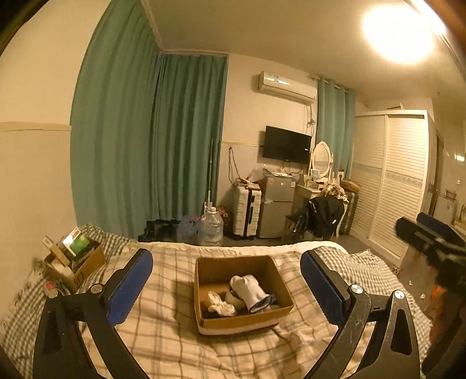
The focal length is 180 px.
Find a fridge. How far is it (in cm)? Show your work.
Location: (277, 188)
Endpoints: (271, 237), (279, 176)
Size in pixels = √((279 − 271)² + (237 − 176)²) = 62 px
True size ≈ 78.6 cm
Distance = focal length × true size ÷ size in pixels = 180 × 78.6 ÷ 62 = 228.2 cm
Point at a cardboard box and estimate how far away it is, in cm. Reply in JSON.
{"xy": [214, 273], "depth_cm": 48.7}
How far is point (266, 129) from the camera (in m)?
2.216
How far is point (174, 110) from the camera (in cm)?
209.0
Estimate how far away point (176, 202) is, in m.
2.436
